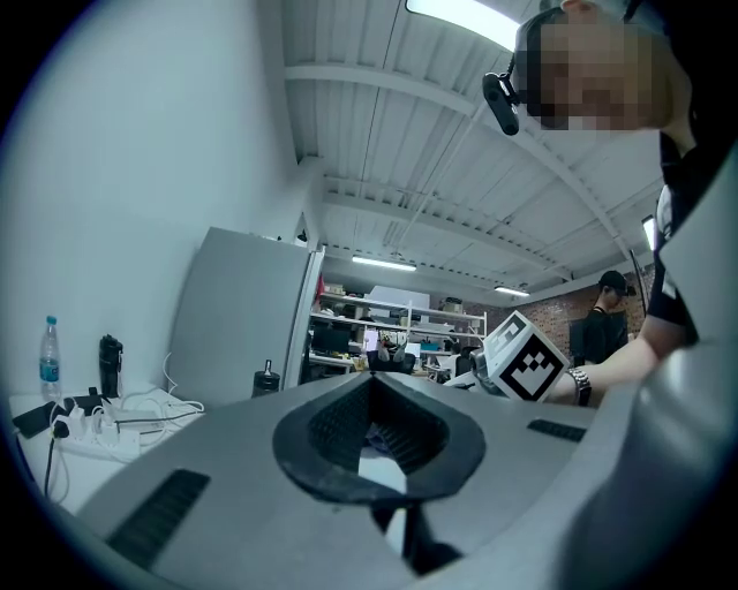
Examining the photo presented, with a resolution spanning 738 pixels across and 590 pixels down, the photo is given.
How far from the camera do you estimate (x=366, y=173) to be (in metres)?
1.82

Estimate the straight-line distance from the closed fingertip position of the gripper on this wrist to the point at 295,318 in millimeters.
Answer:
625

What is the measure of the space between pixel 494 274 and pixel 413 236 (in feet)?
7.91

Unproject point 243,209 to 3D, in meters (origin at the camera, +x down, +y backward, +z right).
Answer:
(-0.522, -0.936, -0.824)

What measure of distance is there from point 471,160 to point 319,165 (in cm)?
159.0

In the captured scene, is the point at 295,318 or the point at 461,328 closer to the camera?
the point at 295,318

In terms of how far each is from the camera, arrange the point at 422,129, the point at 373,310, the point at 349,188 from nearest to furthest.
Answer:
the point at 422,129 < the point at 349,188 < the point at 373,310

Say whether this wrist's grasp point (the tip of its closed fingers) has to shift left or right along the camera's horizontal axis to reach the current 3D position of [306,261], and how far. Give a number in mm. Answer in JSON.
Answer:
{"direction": "left", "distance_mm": 281}

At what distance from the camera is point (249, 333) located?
22.87 inches

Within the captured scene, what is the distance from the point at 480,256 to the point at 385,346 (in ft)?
9.00

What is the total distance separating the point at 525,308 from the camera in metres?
3.87

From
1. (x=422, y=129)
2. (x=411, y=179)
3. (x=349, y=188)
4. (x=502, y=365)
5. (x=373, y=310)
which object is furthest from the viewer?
(x=373, y=310)

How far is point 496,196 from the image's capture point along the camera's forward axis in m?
1.71

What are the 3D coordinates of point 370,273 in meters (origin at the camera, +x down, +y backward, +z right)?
(-0.336, -3.852, 0.015)

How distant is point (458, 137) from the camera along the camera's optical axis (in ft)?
3.95

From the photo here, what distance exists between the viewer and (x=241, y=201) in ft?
2.91

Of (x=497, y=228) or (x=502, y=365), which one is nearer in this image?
(x=502, y=365)

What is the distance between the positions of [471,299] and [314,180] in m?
4.24

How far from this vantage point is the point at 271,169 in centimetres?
110.2

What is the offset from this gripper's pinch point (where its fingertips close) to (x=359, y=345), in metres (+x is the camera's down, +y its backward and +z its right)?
(0.948, -2.887, -0.200)

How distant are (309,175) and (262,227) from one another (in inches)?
29.82

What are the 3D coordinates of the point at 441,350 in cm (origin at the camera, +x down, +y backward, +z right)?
(128.0, -332.3, 145.7)

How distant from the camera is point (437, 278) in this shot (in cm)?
403.6

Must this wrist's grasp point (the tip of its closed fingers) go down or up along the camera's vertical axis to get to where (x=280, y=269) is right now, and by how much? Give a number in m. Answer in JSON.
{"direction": "up", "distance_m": 0.135}

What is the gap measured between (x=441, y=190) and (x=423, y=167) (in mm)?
396

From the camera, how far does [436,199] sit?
2.01 meters
